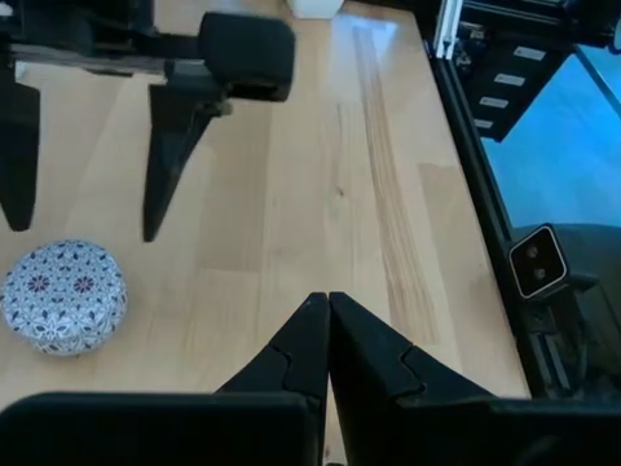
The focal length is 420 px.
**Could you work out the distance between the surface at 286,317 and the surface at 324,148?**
17.8 cm

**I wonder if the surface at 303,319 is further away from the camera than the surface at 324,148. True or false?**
False

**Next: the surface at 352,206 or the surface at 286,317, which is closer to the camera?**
The surface at 286,317

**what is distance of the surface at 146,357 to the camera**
25.2 cm

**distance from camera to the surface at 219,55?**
16.9 cm

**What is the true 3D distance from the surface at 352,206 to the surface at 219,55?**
21.3 cm

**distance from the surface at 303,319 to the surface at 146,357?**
20.2 cm

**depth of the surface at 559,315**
30.9 cm

